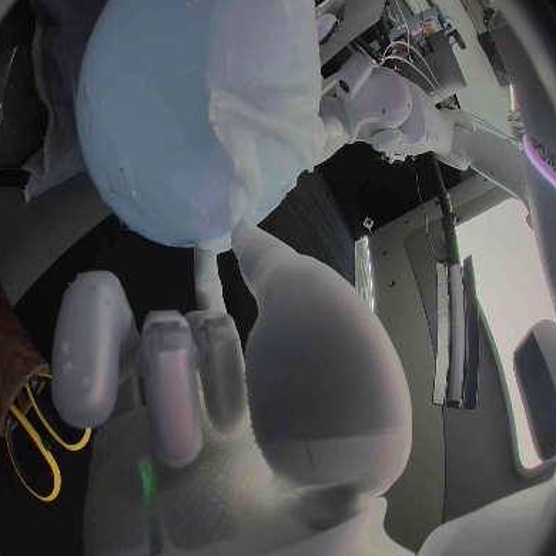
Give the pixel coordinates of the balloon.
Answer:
(148, 123)

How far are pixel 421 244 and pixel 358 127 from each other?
83.99 inches

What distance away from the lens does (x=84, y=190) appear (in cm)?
16.0

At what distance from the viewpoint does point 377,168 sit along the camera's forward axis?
2113 millimetres

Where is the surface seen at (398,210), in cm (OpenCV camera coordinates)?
(160.6, -72.4, 226.0)

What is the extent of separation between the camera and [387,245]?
86.00 inches

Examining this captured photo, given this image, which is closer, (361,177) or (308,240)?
(308,240)

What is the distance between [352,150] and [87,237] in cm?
254.3

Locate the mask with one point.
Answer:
[263,67]

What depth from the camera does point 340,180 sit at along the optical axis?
2.35 meters

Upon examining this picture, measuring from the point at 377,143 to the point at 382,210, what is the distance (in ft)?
8.16

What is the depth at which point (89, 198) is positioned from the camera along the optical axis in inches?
6.97

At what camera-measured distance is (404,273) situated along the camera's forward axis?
1.79m

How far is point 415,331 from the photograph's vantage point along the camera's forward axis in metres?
1.38

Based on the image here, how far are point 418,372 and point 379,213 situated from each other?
1756mm

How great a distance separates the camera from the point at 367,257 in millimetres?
2328

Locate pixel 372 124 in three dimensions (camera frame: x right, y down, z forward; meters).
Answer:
(0.146, -0.182, 0.240)
